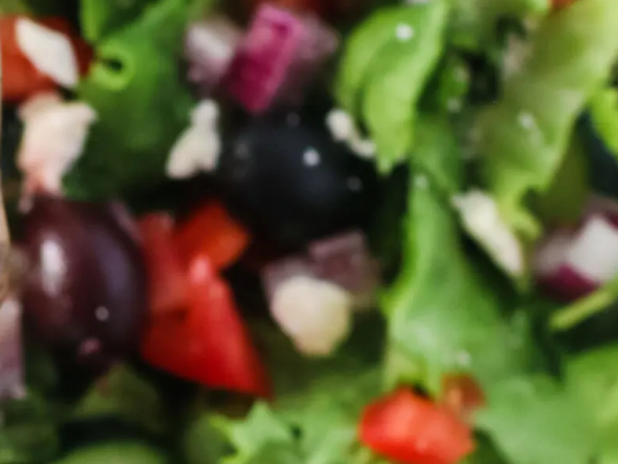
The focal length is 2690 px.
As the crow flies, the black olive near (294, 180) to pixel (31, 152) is 3.9 centimeters.
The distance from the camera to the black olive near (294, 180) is 39.2 centimeters.
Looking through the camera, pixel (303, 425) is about 39.1 centimeters away.
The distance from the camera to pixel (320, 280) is 39.9 centimeters.
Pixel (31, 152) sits 39.4 centimeters from the camera.
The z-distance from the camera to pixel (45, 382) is 40.0 centimeters.
